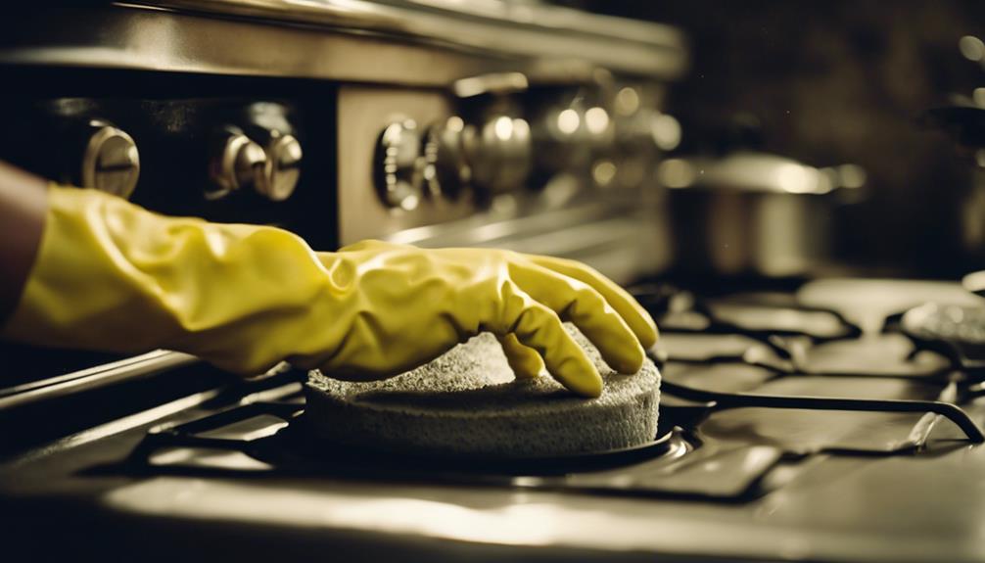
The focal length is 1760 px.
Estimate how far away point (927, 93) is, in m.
2.377
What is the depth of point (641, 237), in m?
2.098
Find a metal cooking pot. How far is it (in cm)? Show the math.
Pixel: (755, 212)
Edge pixels: (672, 214), (855, 197)
Size in the image = √((855 − 672)² + (214 − 197)²) = 184 px
Actual size ≈ 20.0 cm
Distance from the camera = focal length × actual size ÷ size in the image = 1760 × 20.0 ÷ 184 = 191.3 cm
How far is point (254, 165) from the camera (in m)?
1.139
